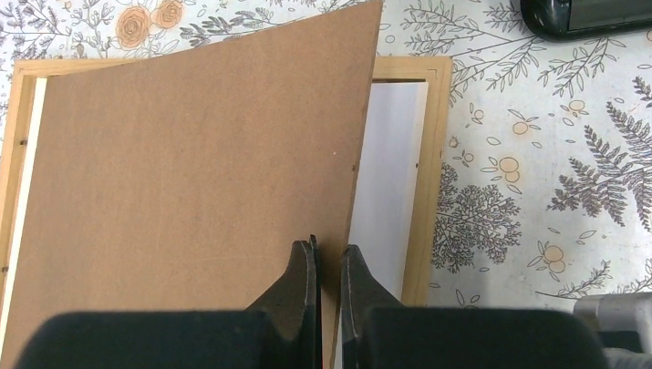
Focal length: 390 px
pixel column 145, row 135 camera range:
236 millimeters.
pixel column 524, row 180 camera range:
238 millimeters.
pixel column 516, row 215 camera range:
238 millimeters.
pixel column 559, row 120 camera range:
234 millimeters.
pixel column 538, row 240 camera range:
232 millimeters.
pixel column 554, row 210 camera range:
230 millimeters.
